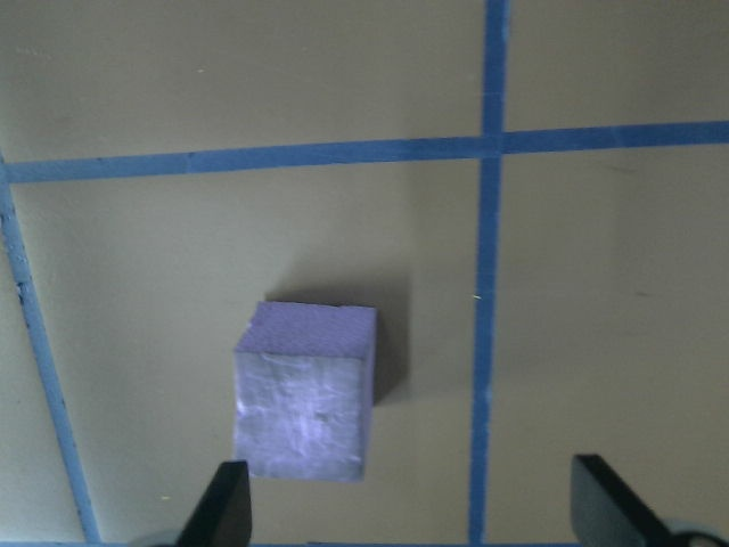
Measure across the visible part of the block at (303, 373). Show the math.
True size ≈ 8.2 cm
Edges: (299, 478), (307, 304)
Size in pixels = √((307 - 299)² + (478 - 304)²) = 174 px
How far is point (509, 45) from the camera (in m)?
0.226
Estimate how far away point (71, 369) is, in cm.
29.3
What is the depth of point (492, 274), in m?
0.261
